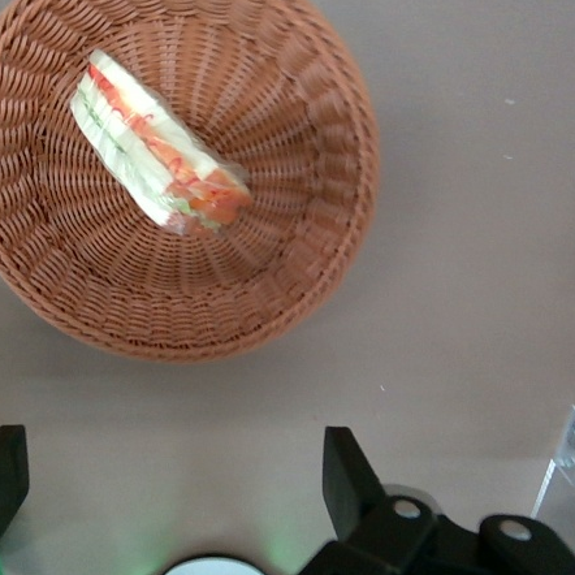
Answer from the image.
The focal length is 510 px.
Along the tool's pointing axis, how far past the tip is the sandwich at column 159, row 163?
139 mm along the approach axis.
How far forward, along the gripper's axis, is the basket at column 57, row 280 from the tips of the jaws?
The basket at column 57, row 280 is 248 mm ahead.
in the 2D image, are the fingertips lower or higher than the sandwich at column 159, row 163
The fingertips are lower in the 2D image.
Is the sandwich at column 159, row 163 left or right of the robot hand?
Easy: left.
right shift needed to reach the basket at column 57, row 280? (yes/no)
No.
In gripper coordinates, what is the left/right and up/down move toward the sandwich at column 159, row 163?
Move 20 mm to the left and 92 mm up.
